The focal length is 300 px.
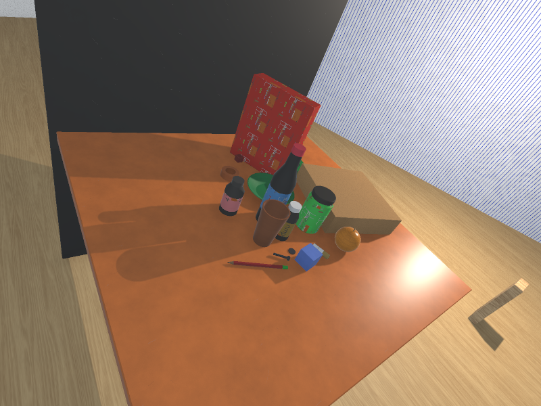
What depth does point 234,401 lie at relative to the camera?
1.512 ft

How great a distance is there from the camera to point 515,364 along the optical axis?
1.642m

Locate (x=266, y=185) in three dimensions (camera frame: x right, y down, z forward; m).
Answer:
(-0.011, -0.053, 0.927)

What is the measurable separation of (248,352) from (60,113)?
82.5 cm

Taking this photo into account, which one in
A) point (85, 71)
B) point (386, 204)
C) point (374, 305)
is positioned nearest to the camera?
point (374, 305)

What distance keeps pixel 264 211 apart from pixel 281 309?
0.685 ft

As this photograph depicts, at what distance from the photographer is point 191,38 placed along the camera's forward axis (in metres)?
0.904

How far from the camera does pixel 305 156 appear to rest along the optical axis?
1180mm

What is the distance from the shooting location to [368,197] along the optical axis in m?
0.964

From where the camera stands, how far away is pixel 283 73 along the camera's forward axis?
3.847 feet

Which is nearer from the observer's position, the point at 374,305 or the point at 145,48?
the point at 374,305

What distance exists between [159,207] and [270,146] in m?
0.383

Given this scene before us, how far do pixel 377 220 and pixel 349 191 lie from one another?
0.412 ft

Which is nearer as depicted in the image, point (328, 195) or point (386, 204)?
point (328, 195)

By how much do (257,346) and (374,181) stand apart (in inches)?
98.37

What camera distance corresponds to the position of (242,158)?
97.2 cm

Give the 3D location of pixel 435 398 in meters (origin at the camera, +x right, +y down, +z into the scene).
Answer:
(0.723, 0.856, 1.317)

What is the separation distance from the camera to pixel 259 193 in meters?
0.881

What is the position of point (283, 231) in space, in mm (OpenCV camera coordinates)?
(31, 70, 747)

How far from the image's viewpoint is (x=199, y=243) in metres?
0.669

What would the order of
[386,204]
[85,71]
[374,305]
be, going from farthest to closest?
[386,204] > [85,71] > [374,305]

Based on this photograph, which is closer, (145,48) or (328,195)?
(328,195)

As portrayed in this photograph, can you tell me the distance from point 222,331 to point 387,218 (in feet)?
1.975
